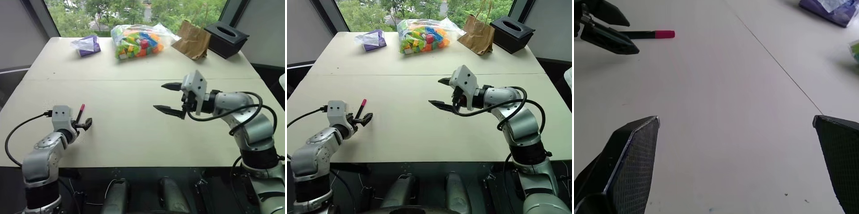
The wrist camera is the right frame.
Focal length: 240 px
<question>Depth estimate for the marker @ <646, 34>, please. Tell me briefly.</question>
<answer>From the lens, the marker @ <646, 34> is about 38.5 cm away.</answer>
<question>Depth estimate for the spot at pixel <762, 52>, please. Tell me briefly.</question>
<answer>From the lens, the spot at pixel <762, 52> is about 44.4 cm away.</answer>
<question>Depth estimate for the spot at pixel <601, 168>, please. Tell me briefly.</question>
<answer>From the lens, the spot at pixel <601, 168> is about 6.1 cm away.</answer>
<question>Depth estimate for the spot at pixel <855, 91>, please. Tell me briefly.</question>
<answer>From the lens, the spot at pixel <855, 91> is about 42.0 cm away.</answer>
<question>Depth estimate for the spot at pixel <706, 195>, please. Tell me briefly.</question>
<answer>From the lens, the spot at pixel <706, 195> is about 22.5 cm away.</answer>
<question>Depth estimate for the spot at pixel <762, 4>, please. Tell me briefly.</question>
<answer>From the lens, the spot at pixel <762, 4> is about 61.3 cm away.</answer>
